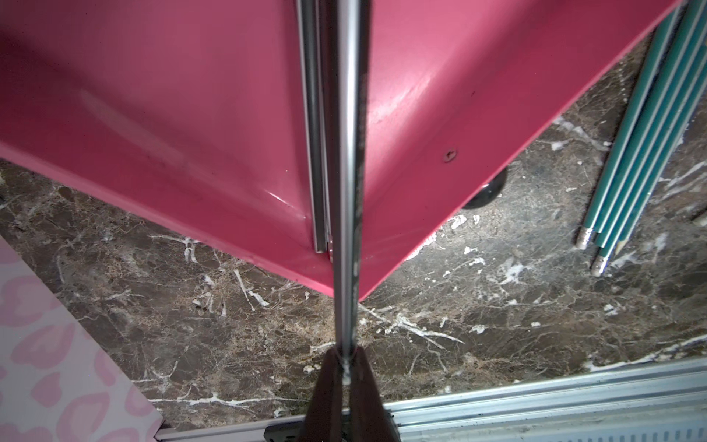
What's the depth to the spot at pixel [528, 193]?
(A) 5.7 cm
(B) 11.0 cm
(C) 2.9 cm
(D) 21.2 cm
(D) 21.2 cm
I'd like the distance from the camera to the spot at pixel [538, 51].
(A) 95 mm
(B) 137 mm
(A) 95 mm
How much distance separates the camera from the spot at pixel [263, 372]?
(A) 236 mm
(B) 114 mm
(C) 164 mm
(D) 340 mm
(D) 340 mm
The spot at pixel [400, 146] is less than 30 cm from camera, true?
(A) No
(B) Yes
(B) Yes
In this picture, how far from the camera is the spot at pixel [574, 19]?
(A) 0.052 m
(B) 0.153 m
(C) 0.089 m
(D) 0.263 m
(C) 0.089 m
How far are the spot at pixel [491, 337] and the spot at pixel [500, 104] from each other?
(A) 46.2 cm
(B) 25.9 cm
(B) 25.9 cm
